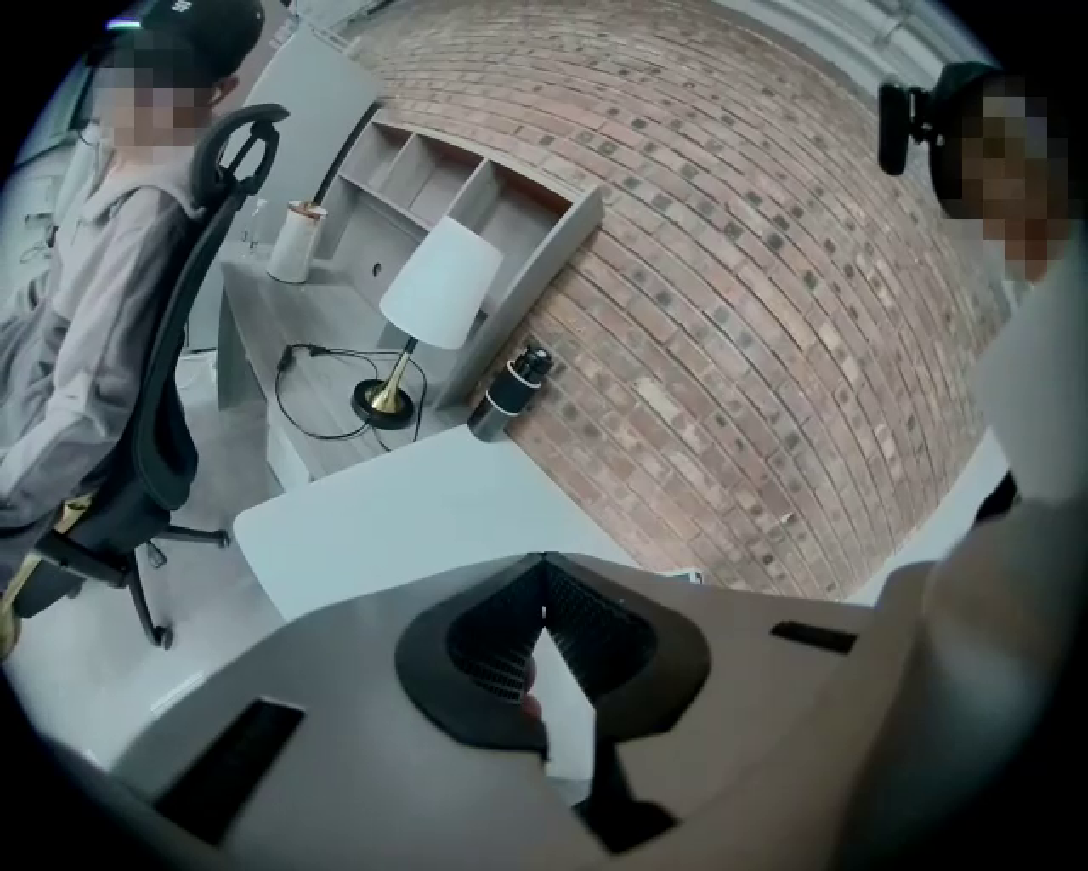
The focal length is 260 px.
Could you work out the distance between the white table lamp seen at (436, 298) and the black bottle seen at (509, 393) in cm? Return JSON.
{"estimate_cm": 25.4}
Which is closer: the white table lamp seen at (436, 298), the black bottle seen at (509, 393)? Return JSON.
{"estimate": "white table lamp"}
